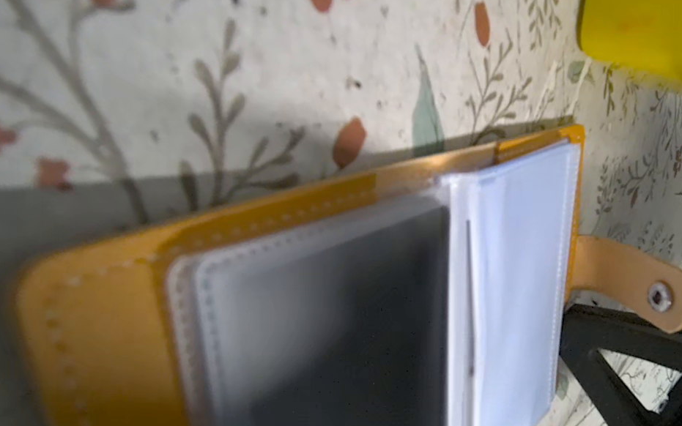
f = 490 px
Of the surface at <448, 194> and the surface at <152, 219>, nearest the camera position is the surface at <152, 219>.
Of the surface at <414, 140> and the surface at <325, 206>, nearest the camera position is the surface at <325, 206>.
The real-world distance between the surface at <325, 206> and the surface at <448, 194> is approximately 34 mm.
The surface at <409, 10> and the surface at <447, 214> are 40 mm apart.
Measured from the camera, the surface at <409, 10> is 105 mm away.
